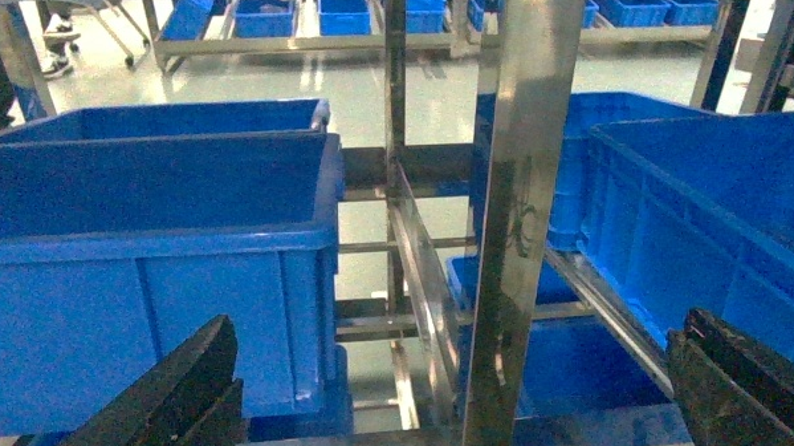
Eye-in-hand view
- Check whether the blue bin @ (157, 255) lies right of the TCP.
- No
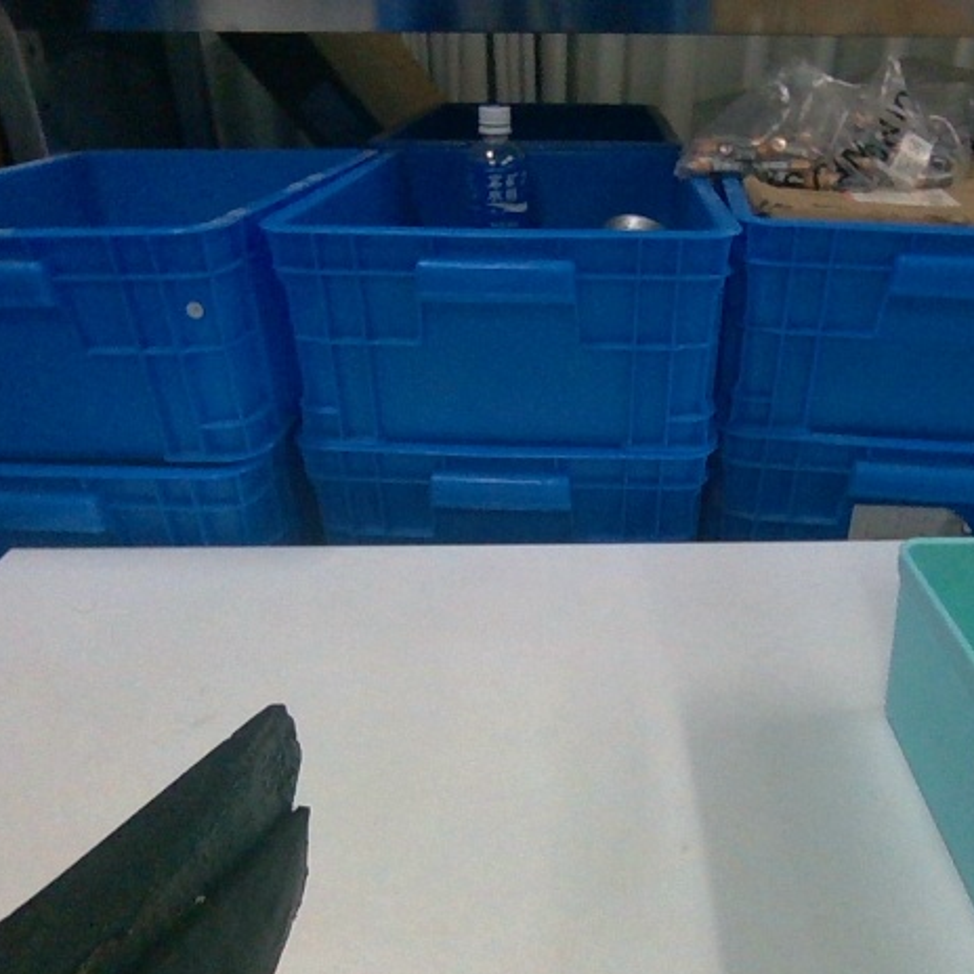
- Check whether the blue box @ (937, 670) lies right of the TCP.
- Yes
